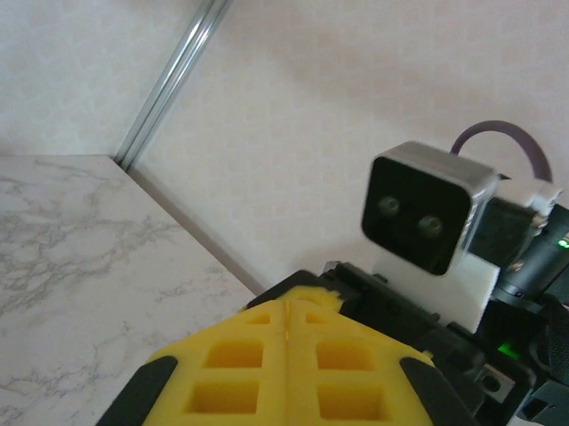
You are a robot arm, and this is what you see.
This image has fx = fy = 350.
Pixel <151, 114> closer than 55 centimetres to the lens?
no

Pixel <198, 66> closer than 29 centimetres to the lens?
no

Pixel <244, 246> closer than 200 centimetres to the lens?
yes

Pixel <465, 351> closer than 5 centimetres to the lens?
no

Pixel <90, 193> closer than 100 centimetres to the lens?
yes

Pixel <41, 344> closer than 20 centimetres to the lens?
no

Let me know the depth of pixel <187, 120>. In cm, please. Round it. Say it as you would aloud.
seventy-four centimetres

